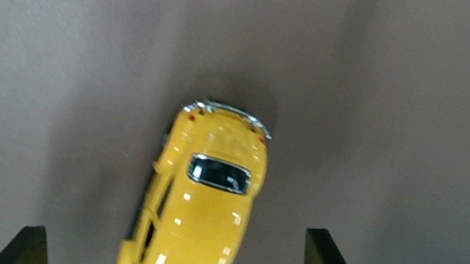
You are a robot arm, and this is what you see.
> Which way is the yellow beetle car from the hand, and how far along each of the hand's axes?
right 0 mm / down 11 mm / forward 13 mm
